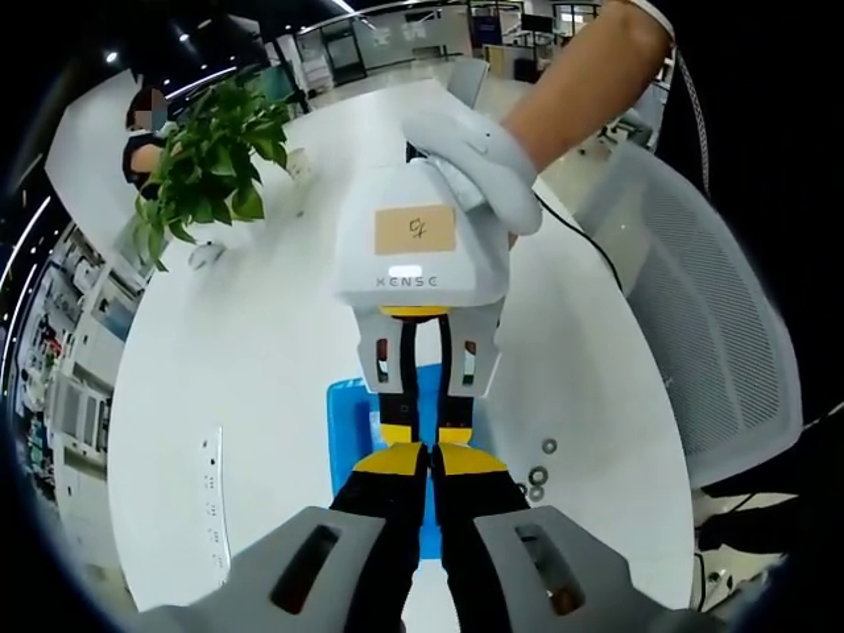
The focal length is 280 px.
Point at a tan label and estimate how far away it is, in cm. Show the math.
Location: (409, 230)
Edges: (376, 231), (455, 227)
Size in the image = sqrt((455 - 376)**2 + (231 - 227)**2) = 79 px
Real size ~ 2.5 cm
Distance = focal length * real size / size in the image = 280 * 2.5 / 79 = 8.9 cm
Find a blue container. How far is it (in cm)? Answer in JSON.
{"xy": [352, 408], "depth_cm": 27.1}
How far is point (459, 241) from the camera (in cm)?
8.5
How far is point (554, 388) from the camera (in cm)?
26.2
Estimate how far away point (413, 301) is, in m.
0.09
